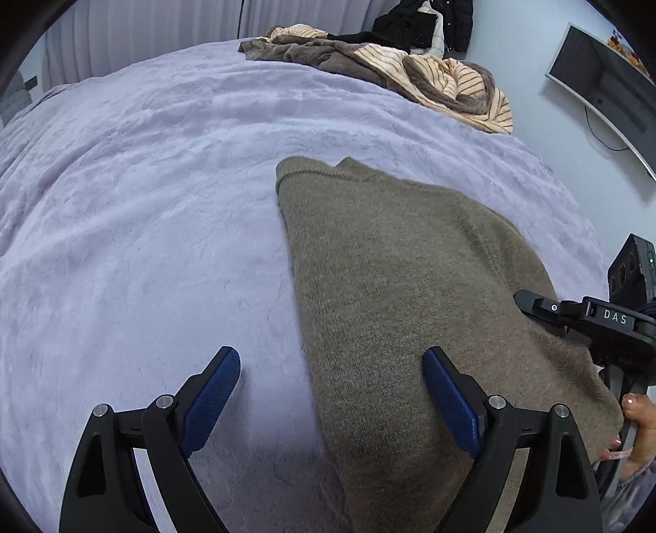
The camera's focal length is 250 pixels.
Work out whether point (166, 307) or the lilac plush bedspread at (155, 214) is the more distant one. the lilac plush bedspread at (155, 214)
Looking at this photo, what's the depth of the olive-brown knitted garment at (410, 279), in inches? 5.2 inches
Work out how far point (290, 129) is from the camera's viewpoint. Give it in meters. 0.239 meters
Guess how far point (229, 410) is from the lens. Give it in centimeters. 11.5 centimeters
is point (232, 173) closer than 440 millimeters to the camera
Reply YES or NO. YES
